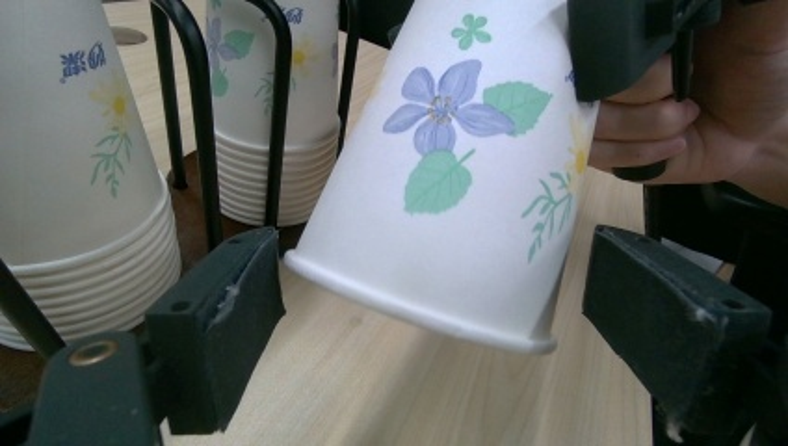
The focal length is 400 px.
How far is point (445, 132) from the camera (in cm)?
8.3
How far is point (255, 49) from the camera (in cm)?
16.5
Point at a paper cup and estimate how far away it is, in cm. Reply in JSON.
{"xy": [435, 236], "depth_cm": 8.0}
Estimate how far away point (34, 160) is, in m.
0.11
